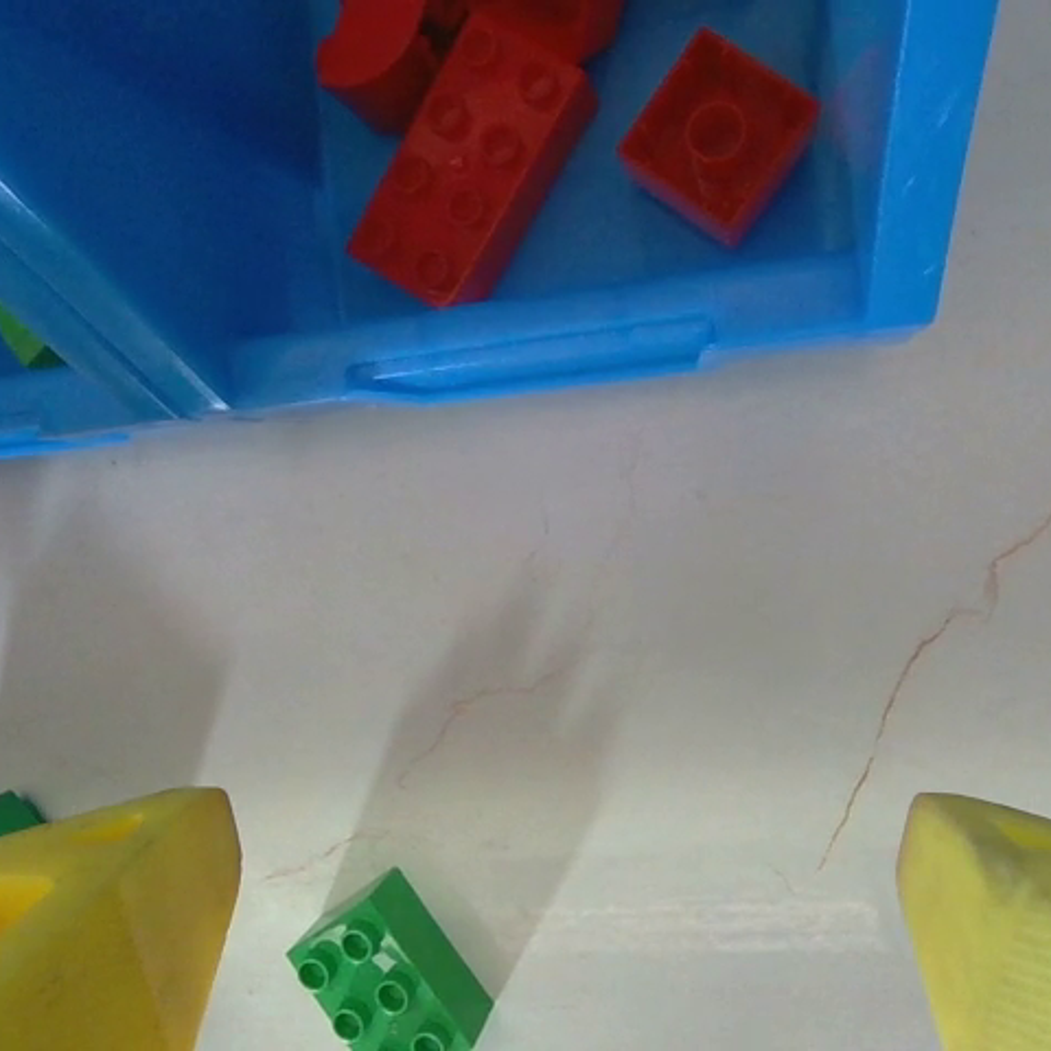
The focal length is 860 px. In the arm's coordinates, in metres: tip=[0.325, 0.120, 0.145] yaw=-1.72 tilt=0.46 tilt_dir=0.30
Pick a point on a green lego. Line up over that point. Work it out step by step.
Green lego: at (388, 990)
Spot straight below the gripper: (676, 630)
Gap right in the image ≈ -0.072 m
Gap up in the image ≈ -0.095 m
Image right, in the arm's axes = (cos(yaw), sin(yaw)) = (cos(-1.72), sin(-1.72)) = (-0.149, -0.989)
Image up, in the arm's axes = (-sin(yaw), cos(yaw)) = (0.989, -0.149)
Move = gap right × image right + gap up × image up = -0.072 × (-0.149, -0.989) + (-0.095) × (0.989, -0.149) = (-0.083, 0.085) m
Target = tip + move = (0.325, 0.120) + (-0.083, 0.085) = (0.242, 0.205) m
Length of the move = √((-0.083)² + 0.085²) = 0.119 m
Already lined up (within 0.02 m)? 0.119 ≥ 0.02, so no
